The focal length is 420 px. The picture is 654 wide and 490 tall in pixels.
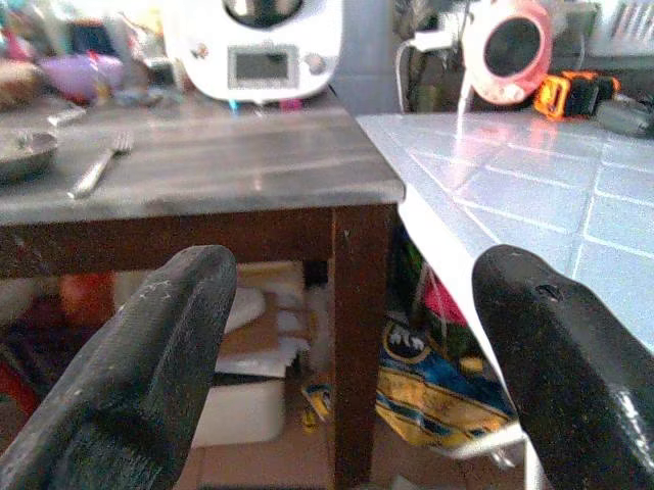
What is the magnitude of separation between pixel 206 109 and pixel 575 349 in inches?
29.53

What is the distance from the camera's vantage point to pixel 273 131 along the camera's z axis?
1.941 feet

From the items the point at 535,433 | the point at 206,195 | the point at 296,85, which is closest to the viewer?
the point at 535,433

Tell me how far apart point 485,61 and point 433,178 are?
33.3 centimetres

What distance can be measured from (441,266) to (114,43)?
933 mm

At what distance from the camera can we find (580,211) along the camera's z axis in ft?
1.114

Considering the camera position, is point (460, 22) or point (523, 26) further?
point (460, 22)

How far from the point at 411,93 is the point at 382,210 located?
2.087 feet

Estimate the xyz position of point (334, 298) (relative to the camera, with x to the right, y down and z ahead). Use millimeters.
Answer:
(5, 62, 489)

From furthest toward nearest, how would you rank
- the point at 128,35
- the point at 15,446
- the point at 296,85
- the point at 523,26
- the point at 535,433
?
the point at 128,35, the point at 296,85, the point at 523,26, the point at 535,433, the point at 15,446

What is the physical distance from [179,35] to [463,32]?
0.498m

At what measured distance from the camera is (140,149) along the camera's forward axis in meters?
0.515

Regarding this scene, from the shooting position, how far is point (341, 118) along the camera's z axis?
0.653 metres

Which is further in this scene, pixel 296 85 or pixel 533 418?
pixel 296 85

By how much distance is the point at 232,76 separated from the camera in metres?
0.712

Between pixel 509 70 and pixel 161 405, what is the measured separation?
0.725 meters

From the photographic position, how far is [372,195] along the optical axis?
39.9cm

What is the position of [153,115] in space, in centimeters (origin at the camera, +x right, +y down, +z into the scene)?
(-29.4, -21.7, 68.7)

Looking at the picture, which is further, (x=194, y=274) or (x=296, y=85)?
(x=296, y=85)

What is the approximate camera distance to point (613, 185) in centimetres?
39.5

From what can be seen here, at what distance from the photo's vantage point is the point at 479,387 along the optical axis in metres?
0.782

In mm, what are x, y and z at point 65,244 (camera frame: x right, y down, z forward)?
(-267, -1, 416)

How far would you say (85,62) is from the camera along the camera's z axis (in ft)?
2.672
